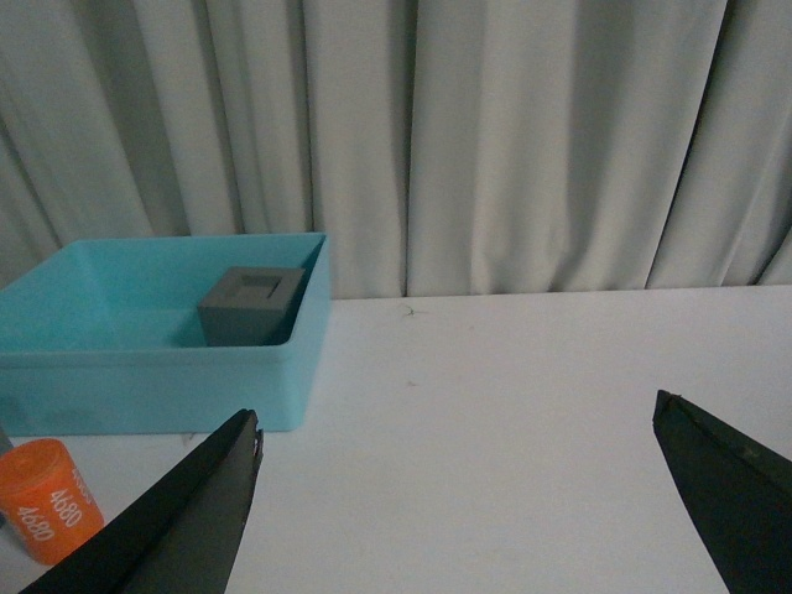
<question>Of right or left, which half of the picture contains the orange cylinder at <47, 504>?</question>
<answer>left</answer>
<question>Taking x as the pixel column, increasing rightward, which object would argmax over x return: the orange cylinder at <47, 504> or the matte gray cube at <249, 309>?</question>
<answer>the matte gray cube</answer>
